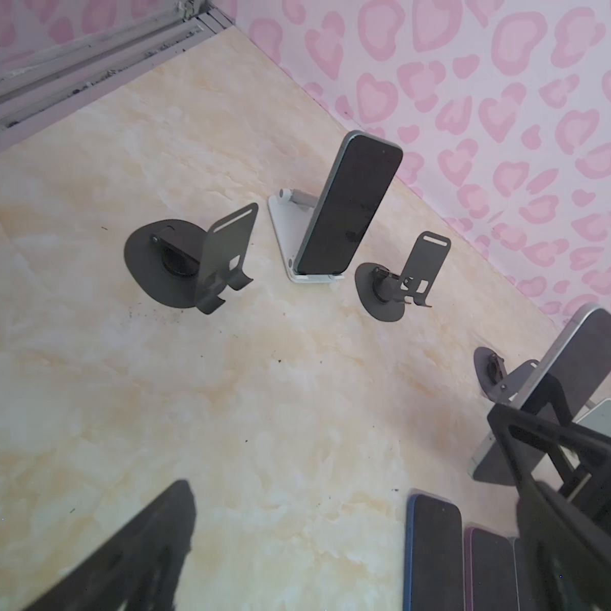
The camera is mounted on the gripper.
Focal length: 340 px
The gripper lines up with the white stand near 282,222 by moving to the left.
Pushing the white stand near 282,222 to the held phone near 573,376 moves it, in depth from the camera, closer
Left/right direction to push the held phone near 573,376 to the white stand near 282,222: left.
